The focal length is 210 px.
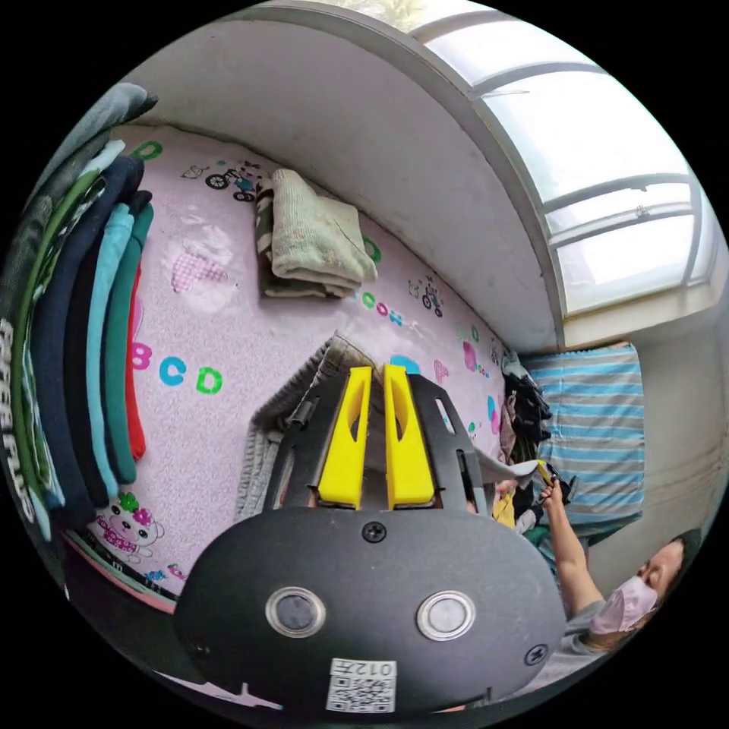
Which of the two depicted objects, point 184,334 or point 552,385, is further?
point 552,385

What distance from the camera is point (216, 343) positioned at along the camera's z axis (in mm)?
324

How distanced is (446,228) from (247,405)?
33.77 inches

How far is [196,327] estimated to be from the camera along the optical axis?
303mm

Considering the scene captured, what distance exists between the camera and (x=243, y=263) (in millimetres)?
375

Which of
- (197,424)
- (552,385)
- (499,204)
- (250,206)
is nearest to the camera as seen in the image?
(197,424)

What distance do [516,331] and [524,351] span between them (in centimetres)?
40.2

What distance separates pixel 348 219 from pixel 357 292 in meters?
0.199

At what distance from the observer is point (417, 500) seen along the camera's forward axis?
0.061 meters

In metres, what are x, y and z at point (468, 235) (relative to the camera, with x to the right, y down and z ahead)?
(0.391, -0.527, 0.687)

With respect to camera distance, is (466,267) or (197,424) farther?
(466,267)

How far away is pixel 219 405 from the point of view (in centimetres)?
31.1

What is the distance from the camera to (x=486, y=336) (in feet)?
4.131

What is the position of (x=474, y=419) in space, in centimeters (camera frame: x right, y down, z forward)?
(50.0, 23.3, 92.4)

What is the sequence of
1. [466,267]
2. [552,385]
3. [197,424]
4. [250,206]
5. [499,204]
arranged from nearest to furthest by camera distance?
[197,424]
[250,206]
[499,204]
[466,267]
[552,385]

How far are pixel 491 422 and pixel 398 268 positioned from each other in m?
0.965

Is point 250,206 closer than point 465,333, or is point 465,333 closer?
point 250,206

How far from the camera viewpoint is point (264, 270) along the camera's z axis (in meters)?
0.363

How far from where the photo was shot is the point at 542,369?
146.6 centimetres

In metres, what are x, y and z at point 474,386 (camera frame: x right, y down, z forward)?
(0.529, 0.080, 0.985)

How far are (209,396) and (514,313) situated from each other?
4.897ft

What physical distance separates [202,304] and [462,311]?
1117mm

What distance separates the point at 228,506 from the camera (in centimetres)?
27.6
